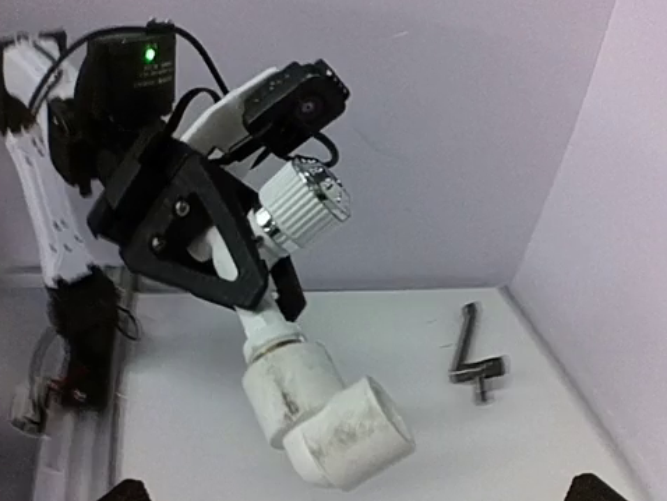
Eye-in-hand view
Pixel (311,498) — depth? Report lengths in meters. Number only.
0.518
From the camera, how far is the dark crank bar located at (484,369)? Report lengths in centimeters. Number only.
67.9
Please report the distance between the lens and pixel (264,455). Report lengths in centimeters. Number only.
56.0
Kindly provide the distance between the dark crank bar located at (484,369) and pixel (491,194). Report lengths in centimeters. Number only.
33.6
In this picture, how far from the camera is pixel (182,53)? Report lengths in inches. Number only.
23.8
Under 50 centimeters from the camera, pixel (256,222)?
Yes.
